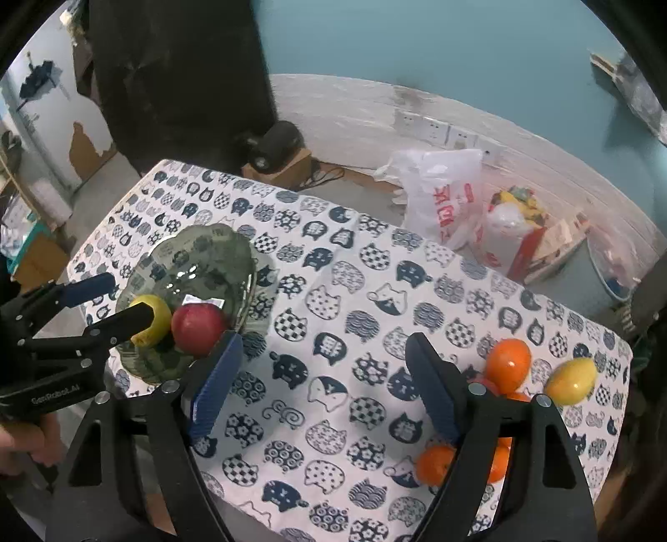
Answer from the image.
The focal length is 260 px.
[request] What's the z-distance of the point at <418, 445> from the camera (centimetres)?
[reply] About 22.2cm from the camera.
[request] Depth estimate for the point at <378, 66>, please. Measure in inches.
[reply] Maybe 22.2in.
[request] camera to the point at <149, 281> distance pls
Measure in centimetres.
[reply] 37.9cm from the camera.
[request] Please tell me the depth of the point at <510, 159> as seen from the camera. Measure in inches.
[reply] Approximately 21.6in.
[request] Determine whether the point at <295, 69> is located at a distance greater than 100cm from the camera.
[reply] no
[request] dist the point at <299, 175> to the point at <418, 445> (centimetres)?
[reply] My estimate is 95.8cm.
